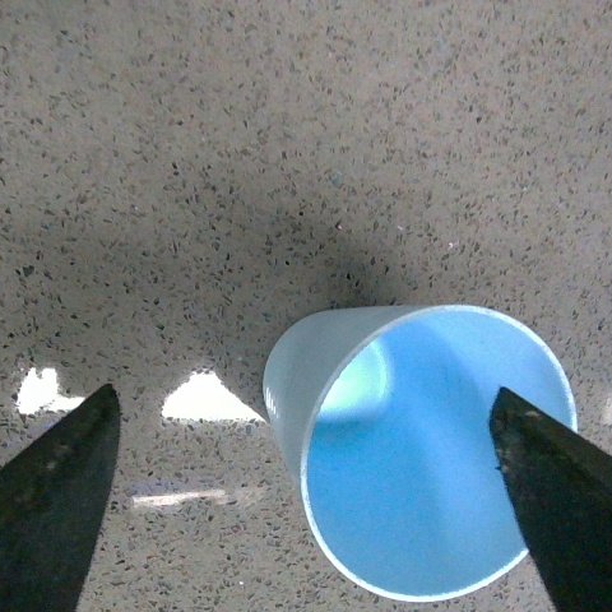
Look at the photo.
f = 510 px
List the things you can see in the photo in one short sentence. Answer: A light blue cup and two dark gripper fingers are in view over a speckled grey surface.
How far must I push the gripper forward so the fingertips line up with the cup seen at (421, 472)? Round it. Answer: 0.04 metres.
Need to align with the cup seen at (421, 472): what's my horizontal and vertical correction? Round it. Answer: Right 0.04 metres, then down 0.06 metres.
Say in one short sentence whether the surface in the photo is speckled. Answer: Yes, the surface is speckled.
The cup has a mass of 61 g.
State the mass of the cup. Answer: 61 g
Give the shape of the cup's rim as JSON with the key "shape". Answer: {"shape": "round"}
